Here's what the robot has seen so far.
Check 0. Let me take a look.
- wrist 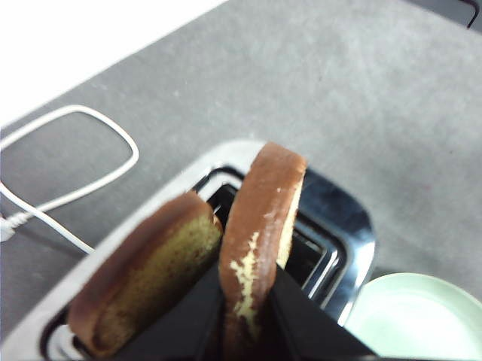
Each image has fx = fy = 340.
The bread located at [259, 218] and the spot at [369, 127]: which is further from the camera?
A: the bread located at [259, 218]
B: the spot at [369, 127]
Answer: B: the spot at [369, 127]
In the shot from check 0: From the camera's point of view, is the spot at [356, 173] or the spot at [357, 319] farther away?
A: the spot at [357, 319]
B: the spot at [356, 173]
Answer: B: the spot at [356, 173]
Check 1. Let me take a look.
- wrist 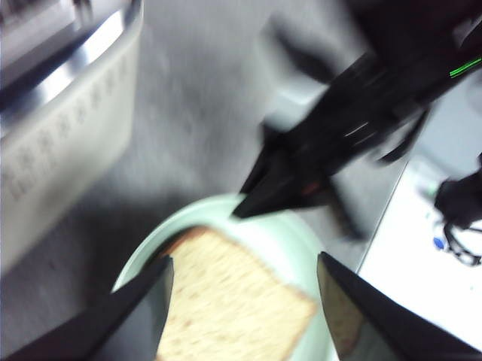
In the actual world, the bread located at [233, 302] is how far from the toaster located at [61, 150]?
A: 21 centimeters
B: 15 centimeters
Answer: B: 15 centimeters
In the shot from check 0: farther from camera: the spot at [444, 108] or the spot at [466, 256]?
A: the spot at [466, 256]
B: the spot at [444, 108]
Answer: B: the spot at [444, 108]
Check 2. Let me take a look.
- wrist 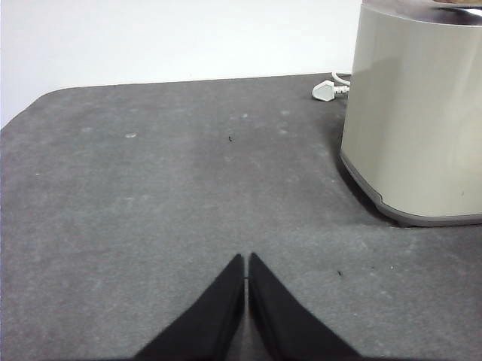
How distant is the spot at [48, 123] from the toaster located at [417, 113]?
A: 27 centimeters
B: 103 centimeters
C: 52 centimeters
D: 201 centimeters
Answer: C: 52 centimeters
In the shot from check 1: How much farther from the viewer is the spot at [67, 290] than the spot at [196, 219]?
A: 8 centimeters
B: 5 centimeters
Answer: B: 5 centimeters
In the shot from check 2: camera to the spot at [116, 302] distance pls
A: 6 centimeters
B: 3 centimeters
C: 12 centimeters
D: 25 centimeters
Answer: D: 25 centimeters
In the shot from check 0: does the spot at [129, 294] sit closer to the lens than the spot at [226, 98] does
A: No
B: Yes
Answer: B: Yes
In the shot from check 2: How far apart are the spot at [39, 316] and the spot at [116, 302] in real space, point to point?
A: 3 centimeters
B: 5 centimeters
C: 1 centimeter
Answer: B: 5 centimeters
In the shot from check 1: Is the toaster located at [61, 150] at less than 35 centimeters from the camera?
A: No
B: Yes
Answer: B: Yes
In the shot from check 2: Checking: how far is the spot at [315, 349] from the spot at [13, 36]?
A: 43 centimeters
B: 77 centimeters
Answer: B: 77 centimeters
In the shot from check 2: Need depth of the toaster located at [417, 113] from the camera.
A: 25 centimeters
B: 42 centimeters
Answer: A: 25 centimeters
